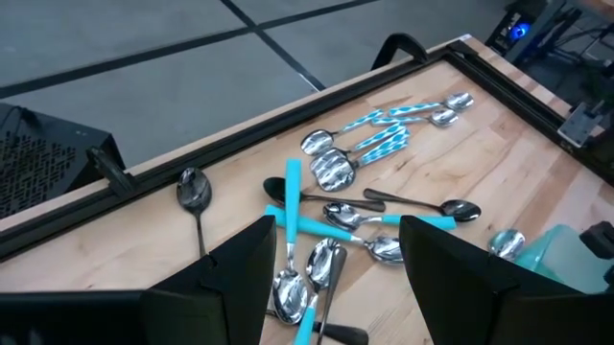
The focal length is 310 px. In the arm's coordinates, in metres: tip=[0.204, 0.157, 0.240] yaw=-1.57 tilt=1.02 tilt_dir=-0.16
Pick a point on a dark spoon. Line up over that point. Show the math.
Dark spoon: pixel (273, 185)
Spot straight below the gripper: (259, 344)
Gap right in the image: about -0.002 m
Gap up in the image: about 0.173 m
Image right, in the arm's axes = (cos(yaw), sin(yaw)) = (cos(-1.57), sin(-1.57)) = (0.001, -1.000)
Image up, in the arm's axes = (-sin(yaw), cos(yaw)) = (1.000, 0.001)
Move = gap right * image right + gap up * image up = -0.002 * (0.001, -1.000) + 0.173 * (1.000, 0.001) = (0.173, 0.002) m
Goal = tip + move = (0.204, 0.157) + (0.173, 0.002) = (0.377, 0.159) m
Distance to move = sqrt(0.173^2 + 0.002^2) = 0.173 m
Lined up to begin with (within 0.02 m)? 0.173 >= 0.02, so no
